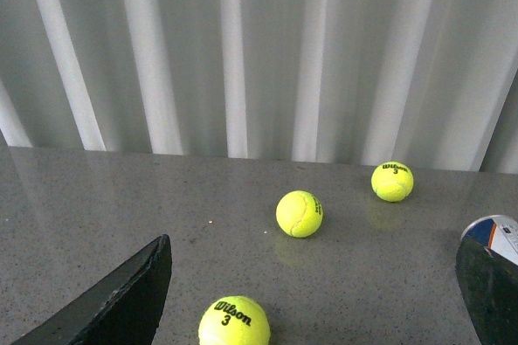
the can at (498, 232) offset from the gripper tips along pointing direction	9.6 inches
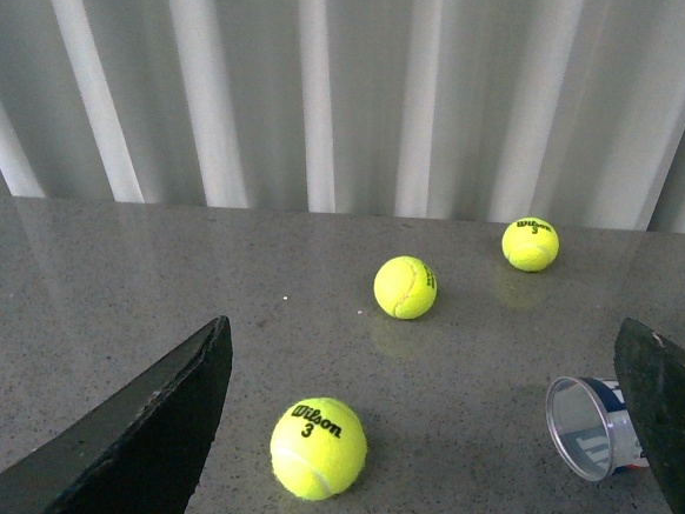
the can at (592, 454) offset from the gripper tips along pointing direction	6.3 inches
